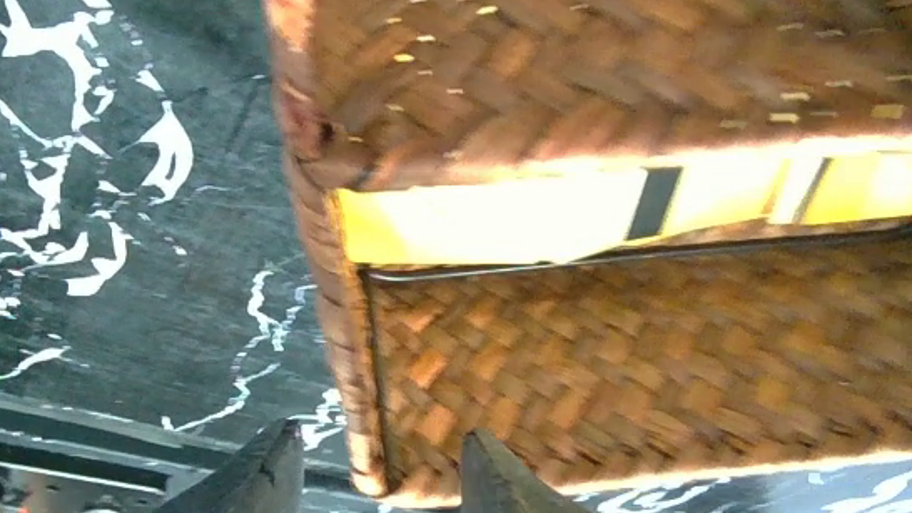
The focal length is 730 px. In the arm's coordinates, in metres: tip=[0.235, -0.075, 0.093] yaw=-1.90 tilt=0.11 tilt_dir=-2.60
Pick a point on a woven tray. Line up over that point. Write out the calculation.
Woven tray: at (488, 62)
Where the gripper would land: (357, 207)
Offset right in the image ≈ 0.018 m
Offset up in the image ≈ 0.074 m
Image right, in the arm's axes = (cos(yaw), sin(yaw)) = (cos(-1.90), sin(-1.90)) = (-0.323, -0.946)
Image up, in the arm's axes = (-sin(yaw), cos(yaw)) = (0.946, -0.323)
Move = offset right · image right + offset up · image up = 0.018 · (-0.323, -0.946) + 0.074 · (0.946, -0.323) = (0.064, -0.041) m
New position = tip + move = (0.235, -0.075) + (0.064, -0.041) = (0.299, -0.116) m
Length of the move = √(0.064² + (-0.041)²) = 0.076 m
Lined up to begin with (within 0.02 m)? 0.076 ≥ 0.02, so no
